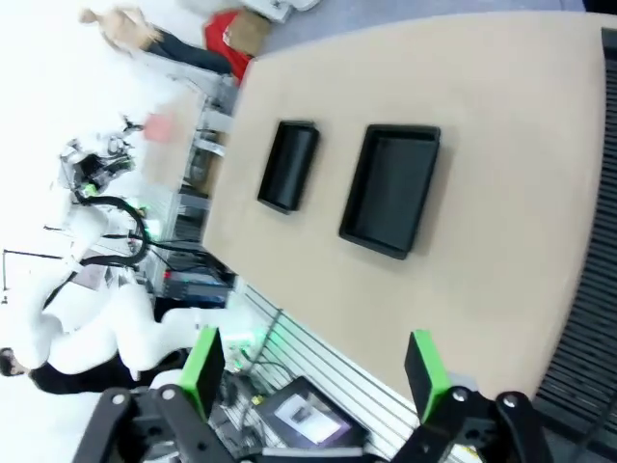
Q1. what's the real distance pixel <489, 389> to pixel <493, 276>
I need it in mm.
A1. about 141mm

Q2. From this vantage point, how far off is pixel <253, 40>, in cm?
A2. about 277.4cm

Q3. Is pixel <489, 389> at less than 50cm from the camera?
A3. yes

